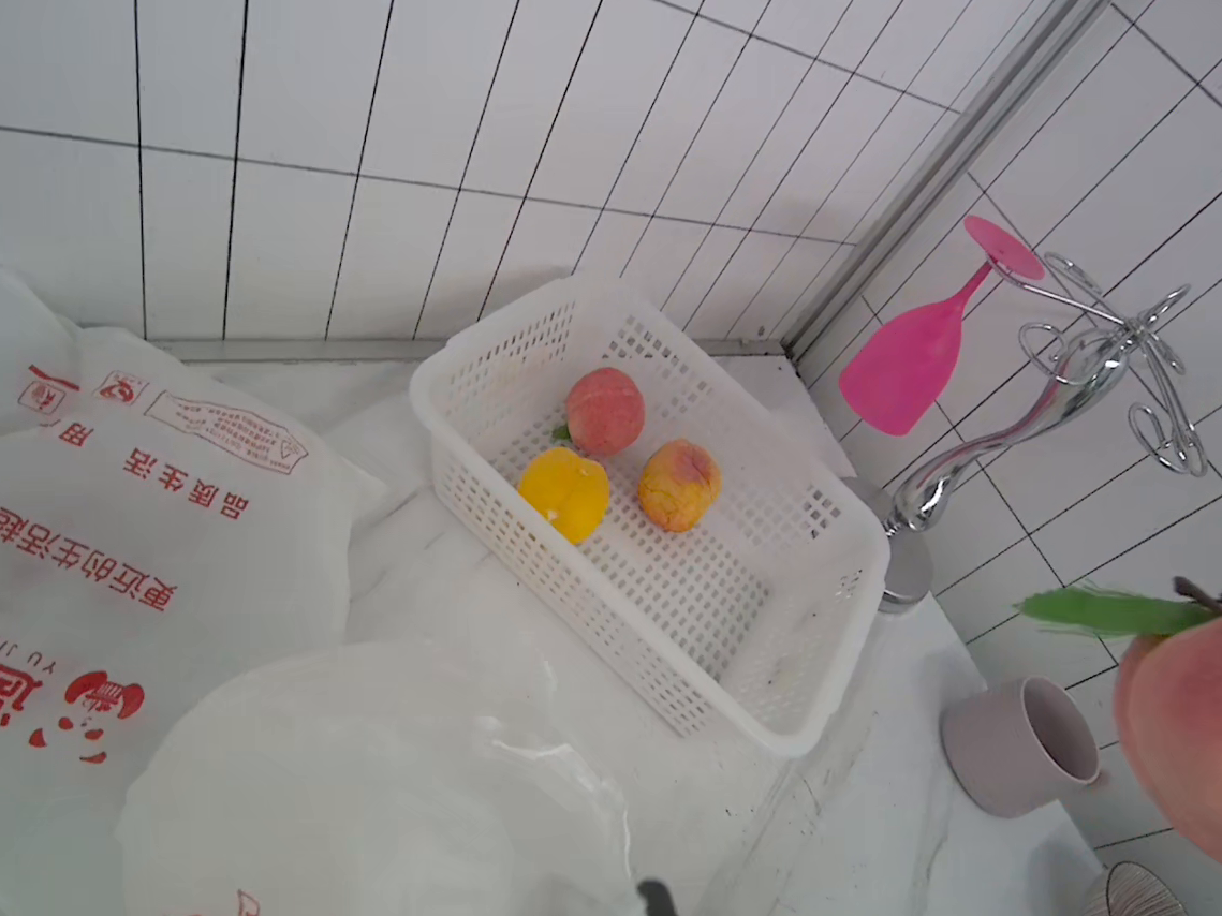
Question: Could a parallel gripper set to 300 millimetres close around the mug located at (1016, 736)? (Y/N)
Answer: Y.

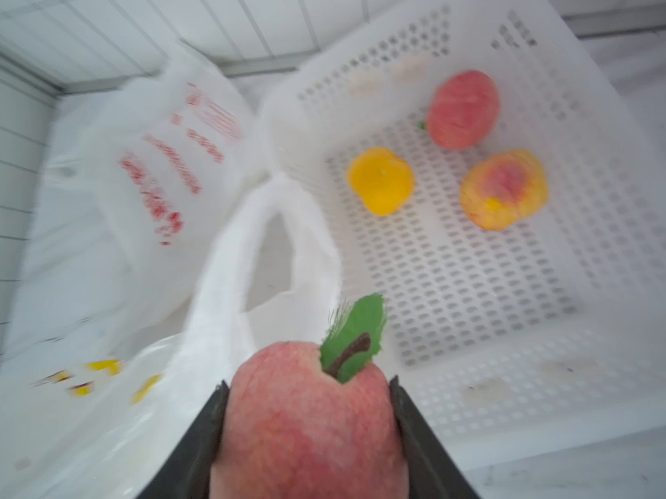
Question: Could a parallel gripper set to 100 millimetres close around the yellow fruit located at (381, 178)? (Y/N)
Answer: Y.

